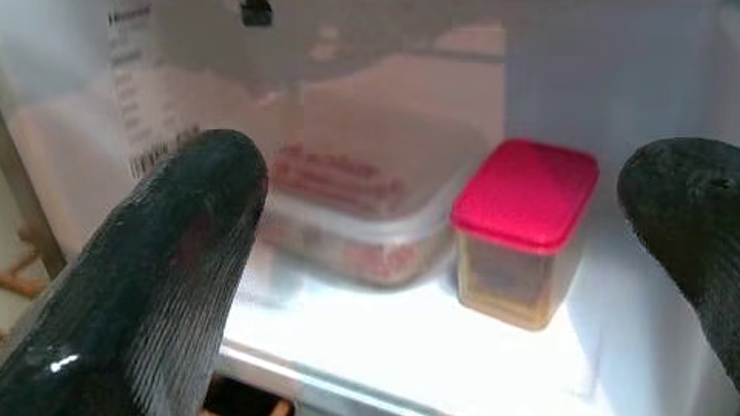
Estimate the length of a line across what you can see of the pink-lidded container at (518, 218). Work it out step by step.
True size ≈ 10.1 cm
Opposite edges: (497, 317), (536, 142)
Size in the image = √((536 - 497)² + (317 - 142)²) = 179 px
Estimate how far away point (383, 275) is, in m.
0.362
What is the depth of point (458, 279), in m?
0.344
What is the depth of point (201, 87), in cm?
44.7
